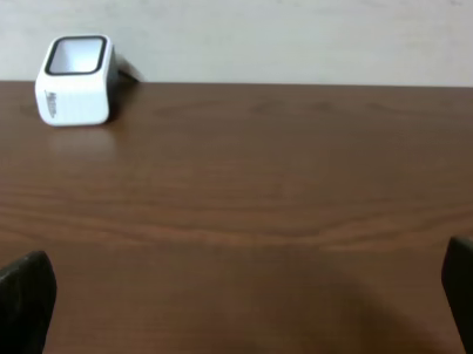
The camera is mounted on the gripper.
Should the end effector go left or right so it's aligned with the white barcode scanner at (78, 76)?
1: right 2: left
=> 2
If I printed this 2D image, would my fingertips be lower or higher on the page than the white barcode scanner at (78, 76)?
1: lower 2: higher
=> 1
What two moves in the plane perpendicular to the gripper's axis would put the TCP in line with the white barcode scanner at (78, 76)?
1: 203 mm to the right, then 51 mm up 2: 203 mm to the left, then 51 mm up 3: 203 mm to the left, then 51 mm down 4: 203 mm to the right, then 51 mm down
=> 3
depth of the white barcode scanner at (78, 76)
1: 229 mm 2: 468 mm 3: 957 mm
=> 2
